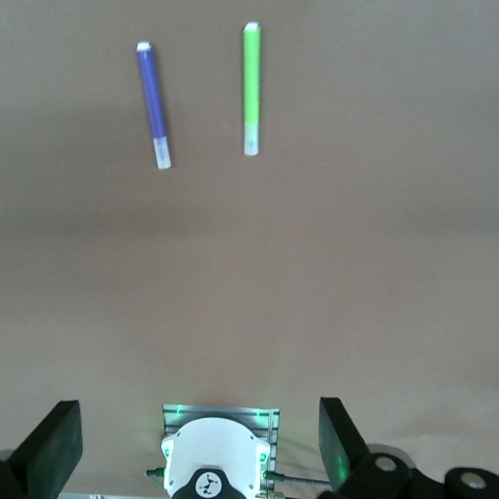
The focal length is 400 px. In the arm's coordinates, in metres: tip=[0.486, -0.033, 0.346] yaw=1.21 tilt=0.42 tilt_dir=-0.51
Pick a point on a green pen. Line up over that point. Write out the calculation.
Green pen: pixel (253, 30)
Where the gripper would land: (236, 163)
Gap right in the image ≈ 0.018 m
Gap up in the image ≈ 0.137 m
Image right, in the arm's axes = (cos(yaw), sin(yaw)) = (cos(1.21), sin(1.21)) = (0.353, 0.936)
Image up, in the arm's axes = (-sin(yaw), cos(yaw)) = (-0.936, 0.353)
Move = gap right × image right + gap up × image up = 0.018 × (0.353, 0.936) + 0.137 × (-0.936, 0.353) = (-0.122, 0.065) m
Target = tip + move = (0.486, -0.033) + (-0.122, 0.065) = (0.364, 0.032) m
Length of the move = √((-0.122)² + 0.065²) = 0.138 m
Lined up already (within 0.02 m)? 0.138 ≥ 0.02, so no
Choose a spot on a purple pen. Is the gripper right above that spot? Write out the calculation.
Purple pen: pixel (145, 51)
Where the gripper would land: (236, 163)
Gap right in the image ≈ -0.095 m
Gap up in the image ≈ 0.120 m
Image right, in the arm's axes = (cos(yaw), sin(yaw)) = (cos(1.21), sin(1.21)) = (0.353, 0.936)
Image up, in the arm's axes = (-sin(yaw), cos(yaw)) = (-0.936, 0.353)
Move = gap right × image right + gap up × image up = -0.095 × (0.353, 0.936) + 0.120 × (-0.936, 0.353) = (-0.146, -0.047) m
Target = tip + move = (0.486, -0.033) + (-0.146, -0.047) = (0.340, -0.080) m
Length of the move = √((-0.146)² + (-0.047)²) = 0.153 m
Lined up (within 0.02 m)? 0.153 ≥ 0.02, so no
